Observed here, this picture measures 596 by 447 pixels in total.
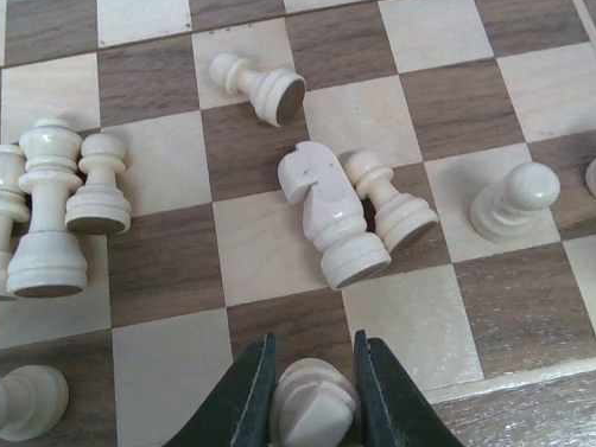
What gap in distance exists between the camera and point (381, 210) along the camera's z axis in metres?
0.116

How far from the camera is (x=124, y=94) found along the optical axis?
143mm

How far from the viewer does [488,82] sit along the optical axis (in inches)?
5.37

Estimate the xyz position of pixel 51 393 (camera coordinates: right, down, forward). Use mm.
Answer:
(-59, 41, 115)

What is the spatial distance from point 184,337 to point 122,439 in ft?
0.091

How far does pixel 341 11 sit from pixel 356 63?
0.80 inches

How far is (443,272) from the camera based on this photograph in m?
0.122

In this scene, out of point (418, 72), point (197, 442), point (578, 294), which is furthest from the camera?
point (418, 72)

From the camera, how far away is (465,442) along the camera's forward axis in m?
0.111

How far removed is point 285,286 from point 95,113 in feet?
0.259

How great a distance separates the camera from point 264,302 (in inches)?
4.86

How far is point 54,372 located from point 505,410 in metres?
0.112

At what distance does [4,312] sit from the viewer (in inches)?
5.02

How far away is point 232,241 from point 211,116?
1.54 inches

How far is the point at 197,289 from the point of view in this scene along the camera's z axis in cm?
12.6

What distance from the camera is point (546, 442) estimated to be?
0.110 meters

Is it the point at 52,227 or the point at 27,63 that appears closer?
the point at 52,227

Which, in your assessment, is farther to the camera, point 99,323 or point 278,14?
point 278,14

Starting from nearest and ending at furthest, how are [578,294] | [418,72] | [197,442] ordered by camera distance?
1. [197,442]
2. [578,294]
3. [418,72]

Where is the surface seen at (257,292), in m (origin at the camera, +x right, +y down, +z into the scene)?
(-0.011, 0.018, 0.124)

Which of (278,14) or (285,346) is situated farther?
(278,14)

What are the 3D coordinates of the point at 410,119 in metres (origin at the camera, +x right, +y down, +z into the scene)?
(0.033, -0.031, 0.135)

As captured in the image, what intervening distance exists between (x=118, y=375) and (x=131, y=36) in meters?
0.103
